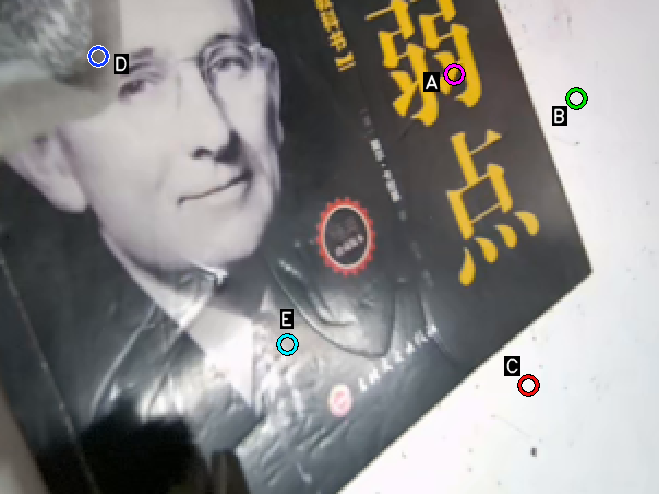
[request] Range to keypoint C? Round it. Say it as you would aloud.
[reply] Twenty centimetres
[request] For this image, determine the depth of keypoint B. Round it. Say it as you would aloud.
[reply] Twenty-three centimetres
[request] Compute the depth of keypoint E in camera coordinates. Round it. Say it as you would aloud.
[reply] Thirteen centimetres
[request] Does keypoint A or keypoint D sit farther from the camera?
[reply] Keypoint A
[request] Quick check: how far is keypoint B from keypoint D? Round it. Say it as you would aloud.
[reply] Twenty centimetres
